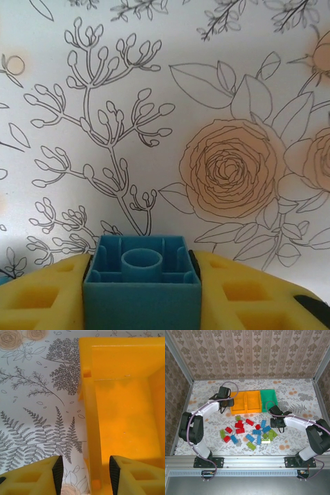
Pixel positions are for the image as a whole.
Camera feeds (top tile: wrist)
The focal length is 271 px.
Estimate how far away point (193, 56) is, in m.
0.097
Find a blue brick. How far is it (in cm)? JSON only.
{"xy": [142, 302], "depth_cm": 7.3}
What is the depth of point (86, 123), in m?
0.101
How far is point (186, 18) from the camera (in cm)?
9.6
